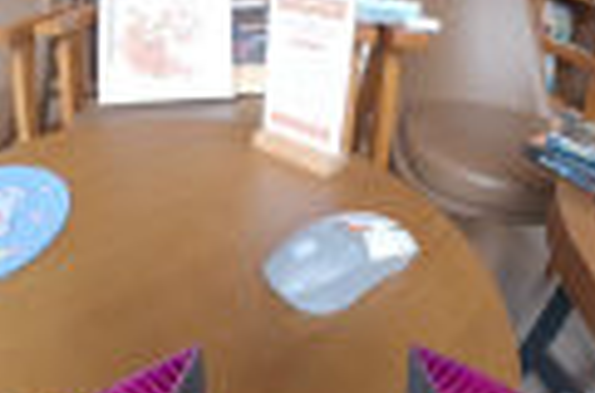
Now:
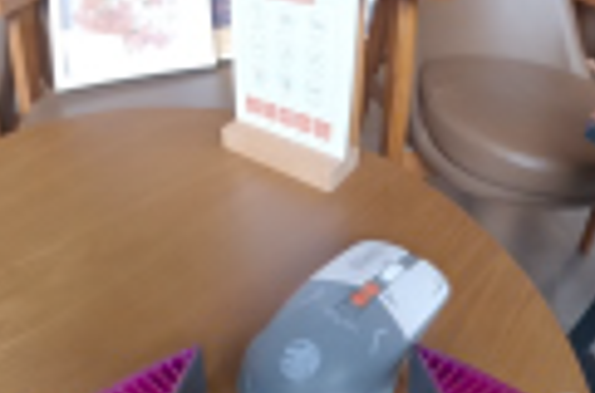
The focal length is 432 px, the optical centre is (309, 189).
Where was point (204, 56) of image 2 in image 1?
[223, 88]
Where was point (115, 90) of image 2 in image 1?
[150, 109]
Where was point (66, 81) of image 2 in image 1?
[108, 97]
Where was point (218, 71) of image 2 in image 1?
[236, 101]
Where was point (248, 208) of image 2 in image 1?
[272, 181]
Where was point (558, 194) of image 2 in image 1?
[509, 208]
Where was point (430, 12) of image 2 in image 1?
[412, 62]
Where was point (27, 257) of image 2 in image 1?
[113, 202]
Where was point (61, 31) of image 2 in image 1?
[106, 55]
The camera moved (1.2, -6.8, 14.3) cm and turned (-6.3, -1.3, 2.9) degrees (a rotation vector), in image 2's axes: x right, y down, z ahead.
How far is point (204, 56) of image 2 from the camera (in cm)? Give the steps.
In image 1: (223, 88)
Lens distortion: too large to triangulate
Estimated depth ≈ 70.5 cm
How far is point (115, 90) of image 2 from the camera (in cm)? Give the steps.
In image 1: (150, 109)
Lens distortion: too large to triangulate
Estimated depth ≈ 63.8 cm
